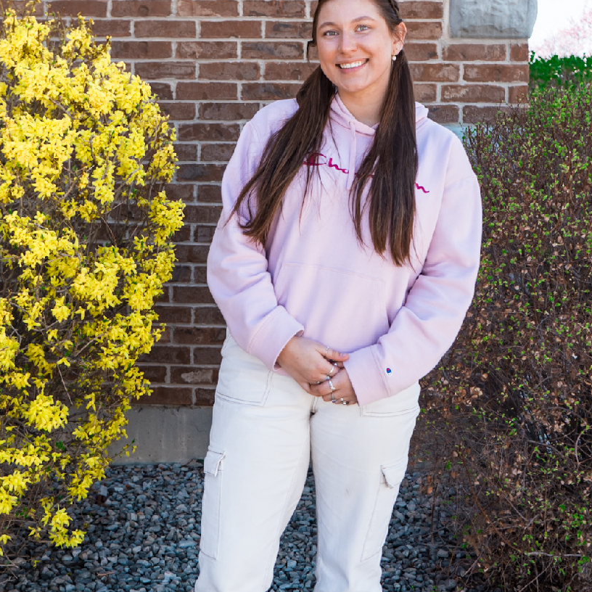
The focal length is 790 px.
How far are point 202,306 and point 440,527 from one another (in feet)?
5.28

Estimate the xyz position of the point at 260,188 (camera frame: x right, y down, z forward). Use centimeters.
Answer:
(-9, -26, 194)

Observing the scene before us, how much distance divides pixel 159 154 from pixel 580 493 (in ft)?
6.56

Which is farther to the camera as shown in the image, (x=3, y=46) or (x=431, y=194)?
(x=3, y=46)

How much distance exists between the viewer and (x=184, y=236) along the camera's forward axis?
13.3 ft

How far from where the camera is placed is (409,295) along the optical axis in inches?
77.7

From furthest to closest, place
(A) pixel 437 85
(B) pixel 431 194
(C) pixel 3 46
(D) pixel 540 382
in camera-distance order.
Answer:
(A) pixel 437 85 > (C) pixel 3 46 > (D) pixel 540 382 > (B) pixel 431 194

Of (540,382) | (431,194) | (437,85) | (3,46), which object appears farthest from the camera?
(437,85)

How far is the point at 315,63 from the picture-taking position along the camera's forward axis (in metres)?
3.95

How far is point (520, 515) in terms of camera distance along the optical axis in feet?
8.51

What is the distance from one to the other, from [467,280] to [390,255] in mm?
207

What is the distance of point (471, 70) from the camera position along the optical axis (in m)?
3.87

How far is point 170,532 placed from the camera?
3.48 meters

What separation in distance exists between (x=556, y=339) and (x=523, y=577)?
96 centimetres

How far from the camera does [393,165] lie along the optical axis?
193 cm

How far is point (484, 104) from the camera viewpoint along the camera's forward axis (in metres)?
3.88

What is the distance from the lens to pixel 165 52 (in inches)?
158

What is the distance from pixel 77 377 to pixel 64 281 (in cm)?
58

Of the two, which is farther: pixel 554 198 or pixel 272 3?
pixel 272 3

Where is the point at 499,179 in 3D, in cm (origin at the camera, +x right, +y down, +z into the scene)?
(74, -42, 288)

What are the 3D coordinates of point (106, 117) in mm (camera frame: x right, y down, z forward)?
(-716, -675, 3047)

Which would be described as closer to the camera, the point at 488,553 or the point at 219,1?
the point at 488,553

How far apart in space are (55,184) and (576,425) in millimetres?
1966
